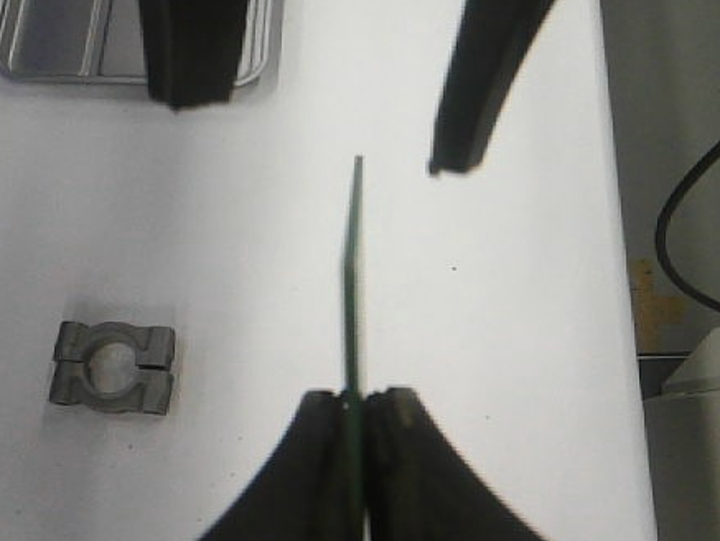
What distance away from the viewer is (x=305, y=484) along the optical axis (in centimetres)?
9.3

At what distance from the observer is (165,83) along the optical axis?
0.133 meters

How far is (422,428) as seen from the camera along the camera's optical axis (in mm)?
107

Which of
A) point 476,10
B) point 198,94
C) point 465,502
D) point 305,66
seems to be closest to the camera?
point 465,502

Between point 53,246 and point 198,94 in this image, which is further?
point 53,246

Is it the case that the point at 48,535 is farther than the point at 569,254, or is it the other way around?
the point at 569,254

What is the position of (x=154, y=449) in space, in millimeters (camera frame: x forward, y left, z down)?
(363, 92, 80)

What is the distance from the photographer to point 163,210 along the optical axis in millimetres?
404

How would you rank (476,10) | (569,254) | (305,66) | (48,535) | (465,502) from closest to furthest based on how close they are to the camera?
(465,502) < (476,10) < (48,535) < (569,254) < (305,66)

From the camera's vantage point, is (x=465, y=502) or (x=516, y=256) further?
(x=516, y=256)

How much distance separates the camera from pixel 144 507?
35.5cm

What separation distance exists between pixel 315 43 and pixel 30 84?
152mm

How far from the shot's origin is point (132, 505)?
0.355 meters

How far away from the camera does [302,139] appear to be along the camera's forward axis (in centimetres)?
41.7

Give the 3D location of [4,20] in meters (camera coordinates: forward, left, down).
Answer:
(0.430, 0.189, -0.133)

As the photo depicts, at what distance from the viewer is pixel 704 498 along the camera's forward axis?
2.497 ft

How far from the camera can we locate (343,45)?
1.433 ft

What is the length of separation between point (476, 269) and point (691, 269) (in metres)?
0.869

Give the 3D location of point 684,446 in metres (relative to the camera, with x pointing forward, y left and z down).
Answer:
(0.808, -0.321, 0.173)

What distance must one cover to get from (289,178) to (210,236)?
0.163ft

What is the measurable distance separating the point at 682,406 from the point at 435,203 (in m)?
0.540

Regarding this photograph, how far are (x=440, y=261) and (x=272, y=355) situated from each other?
0.093 meters

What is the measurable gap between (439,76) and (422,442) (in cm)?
35.3
